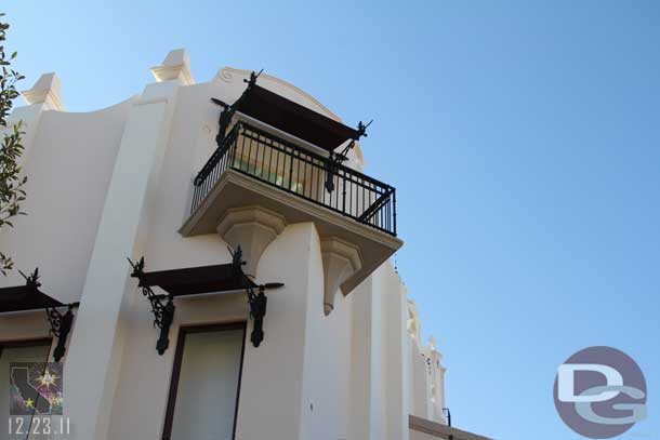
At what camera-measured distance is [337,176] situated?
11594 mm

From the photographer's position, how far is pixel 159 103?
11.6m

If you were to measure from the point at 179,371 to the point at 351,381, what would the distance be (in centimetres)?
311

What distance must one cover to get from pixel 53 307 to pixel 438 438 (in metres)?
8.16

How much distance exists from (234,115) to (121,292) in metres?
3.90

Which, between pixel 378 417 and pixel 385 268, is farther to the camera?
pixel 385 268

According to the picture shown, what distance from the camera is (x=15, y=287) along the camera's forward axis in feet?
31.6

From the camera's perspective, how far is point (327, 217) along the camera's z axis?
9.77m

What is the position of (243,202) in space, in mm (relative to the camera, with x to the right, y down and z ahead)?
(-1289, -259, 9422)

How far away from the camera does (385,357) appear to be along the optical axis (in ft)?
41.1

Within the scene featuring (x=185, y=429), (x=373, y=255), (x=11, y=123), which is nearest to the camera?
(x=185, y=429)

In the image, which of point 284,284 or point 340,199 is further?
point 340,199

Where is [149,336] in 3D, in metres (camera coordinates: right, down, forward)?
(-2.65, 1.72, 9.24)

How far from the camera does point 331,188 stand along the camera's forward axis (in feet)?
35.3

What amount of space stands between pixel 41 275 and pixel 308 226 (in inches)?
181

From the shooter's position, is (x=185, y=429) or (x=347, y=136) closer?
(x=185, y=429)

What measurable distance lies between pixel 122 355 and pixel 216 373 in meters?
1.42

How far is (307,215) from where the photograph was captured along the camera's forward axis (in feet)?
31.7

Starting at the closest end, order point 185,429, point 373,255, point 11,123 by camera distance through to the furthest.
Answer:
point 185,429
point 373,255
point 11,123

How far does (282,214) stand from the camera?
962 centimetres

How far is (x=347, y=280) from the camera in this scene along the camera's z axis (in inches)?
426

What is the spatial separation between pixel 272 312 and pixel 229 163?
96.9 inches

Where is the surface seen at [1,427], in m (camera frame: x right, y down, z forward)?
(-4.91, 3.11, 9.41)
